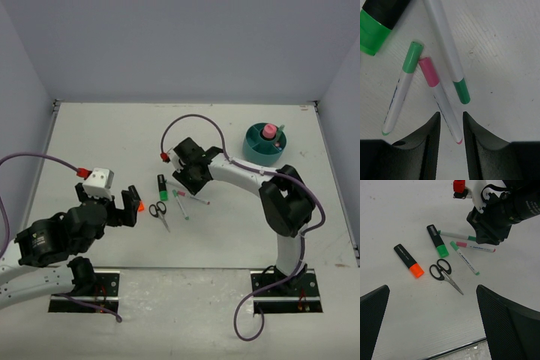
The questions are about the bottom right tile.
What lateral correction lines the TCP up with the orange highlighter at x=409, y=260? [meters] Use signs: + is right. -0.069
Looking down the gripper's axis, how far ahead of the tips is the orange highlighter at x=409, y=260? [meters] 0.194
